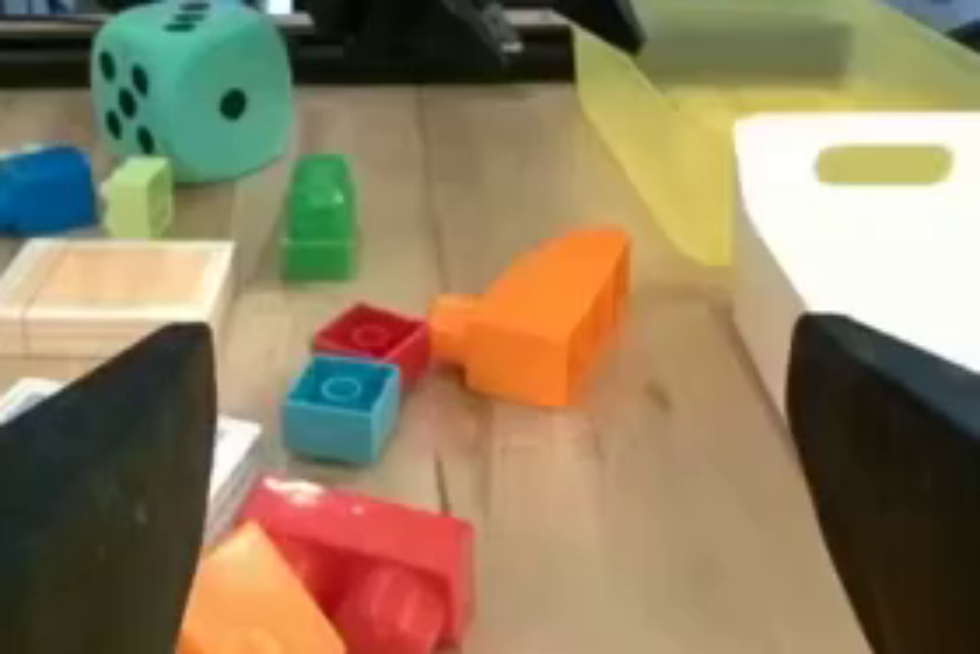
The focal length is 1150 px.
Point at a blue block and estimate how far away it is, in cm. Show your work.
Pixel: (337, 417)
Edges: (285, 410), (397, 410)
Apparent size = 397 - 285 = 112 px
Real size ≈ 3.7 cm
Depth = focal length · real size / apparent size = 1150 · 3.7 / 112 = 38.0 cm
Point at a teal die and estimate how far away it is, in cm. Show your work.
Pixel: (190, 54)
Edges: (92, 90), (292, 90)
Apparent size = 292 - 92 = 200 px
Real size ≈ 10.5 cm
Depth = focal length · real size / apparent size = 1150 · 10.5 / 200 = 60.4 cm
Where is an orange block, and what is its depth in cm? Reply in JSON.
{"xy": [523, 333], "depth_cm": 40.3}
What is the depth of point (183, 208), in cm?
57.1
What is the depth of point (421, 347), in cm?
42.1
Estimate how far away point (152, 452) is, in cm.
8.6
